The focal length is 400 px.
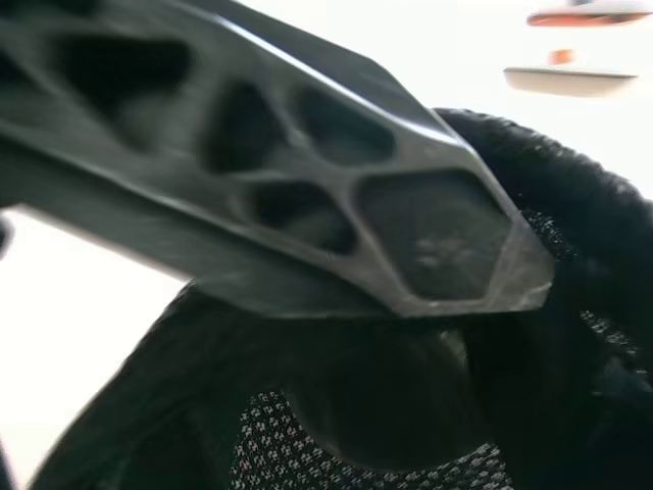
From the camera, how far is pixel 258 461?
0.07 meters

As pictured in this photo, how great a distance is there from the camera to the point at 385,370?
0.06 metres

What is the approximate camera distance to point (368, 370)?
2.44 inches

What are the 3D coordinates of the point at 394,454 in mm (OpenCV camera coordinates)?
(12, 34, 65)

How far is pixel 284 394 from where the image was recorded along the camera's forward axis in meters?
0.06

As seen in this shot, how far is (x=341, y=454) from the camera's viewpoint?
65mm

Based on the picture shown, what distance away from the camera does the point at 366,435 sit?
0.211ft

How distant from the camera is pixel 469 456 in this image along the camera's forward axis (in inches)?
2.59

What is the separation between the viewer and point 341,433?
0.06 metres

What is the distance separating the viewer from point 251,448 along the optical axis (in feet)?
0.21
